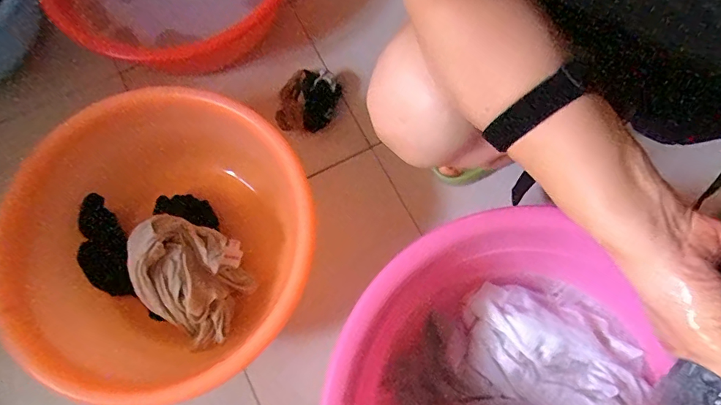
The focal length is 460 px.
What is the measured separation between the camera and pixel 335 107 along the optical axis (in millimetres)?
722

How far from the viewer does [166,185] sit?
710mm

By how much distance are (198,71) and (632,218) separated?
2.004 feet

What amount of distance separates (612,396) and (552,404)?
0.234 ft

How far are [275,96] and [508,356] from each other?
1.881 ft

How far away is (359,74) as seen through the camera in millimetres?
750

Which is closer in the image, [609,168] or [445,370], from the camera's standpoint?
[609,168]

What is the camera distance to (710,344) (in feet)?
0.85

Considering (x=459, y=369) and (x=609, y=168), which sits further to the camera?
(x=459, y=369)

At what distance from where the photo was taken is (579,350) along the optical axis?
57.1 cm

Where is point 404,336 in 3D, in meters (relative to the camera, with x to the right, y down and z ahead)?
(0.055, 0.167, 0.576)

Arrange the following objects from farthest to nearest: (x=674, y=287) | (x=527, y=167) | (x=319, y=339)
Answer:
(x=319, y=339), (x=527, y=167), (x=674, y=287)

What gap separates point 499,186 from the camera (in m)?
0.69

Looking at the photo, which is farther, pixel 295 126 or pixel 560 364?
pixel 295 126

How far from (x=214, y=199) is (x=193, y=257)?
0.12 m

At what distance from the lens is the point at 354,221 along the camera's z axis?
2.303ft

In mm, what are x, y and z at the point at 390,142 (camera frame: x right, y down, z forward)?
(27, -54, 417)

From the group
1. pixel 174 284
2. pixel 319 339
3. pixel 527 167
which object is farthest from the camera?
pixel 319 339

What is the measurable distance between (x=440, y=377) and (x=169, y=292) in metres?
0.35

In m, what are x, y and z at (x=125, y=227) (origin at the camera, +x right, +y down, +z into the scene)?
(-0.342, 0.037, 0.672)

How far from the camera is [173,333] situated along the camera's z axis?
2.017 feet

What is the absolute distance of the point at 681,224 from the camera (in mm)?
277

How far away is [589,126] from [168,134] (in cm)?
57.9
